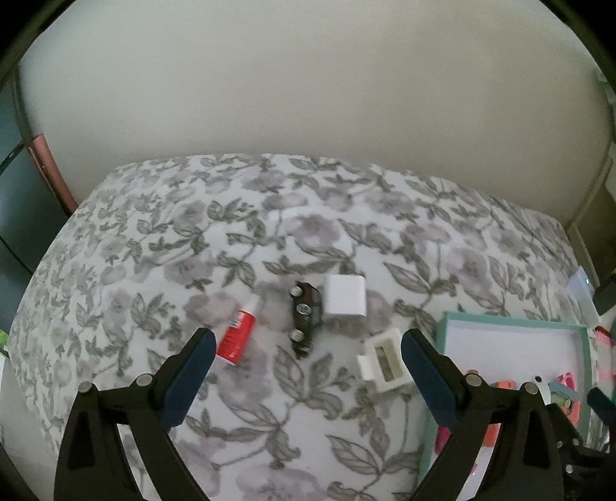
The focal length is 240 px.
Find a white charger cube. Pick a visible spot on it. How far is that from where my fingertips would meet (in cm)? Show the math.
Where the fingertips would meet: pixel (306, 326), depth ≈ 13.1 cm
White charger cube: pixel (344, 299), depth ≈ 21.8 cm
Forward = object depth - fingertip depth = 21.8 - 13.1 = 8.7 cm
Right of the fingertips ≈ 3.5 cm
Down from the fingertips ≈ -0.3 cm
Distance = √(forward² + right² + down²) = √(8.7² + 3.5² + (-0.3)²) = 9.4 cm
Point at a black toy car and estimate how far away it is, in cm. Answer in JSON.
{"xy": [304, 316], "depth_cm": 20.4}
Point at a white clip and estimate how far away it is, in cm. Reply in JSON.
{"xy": [384, 365], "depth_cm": 17.9}
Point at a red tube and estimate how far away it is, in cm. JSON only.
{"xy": [236, 337], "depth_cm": 20.7}
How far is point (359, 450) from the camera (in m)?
0.157
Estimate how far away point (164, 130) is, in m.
0.455
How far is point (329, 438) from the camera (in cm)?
16.6
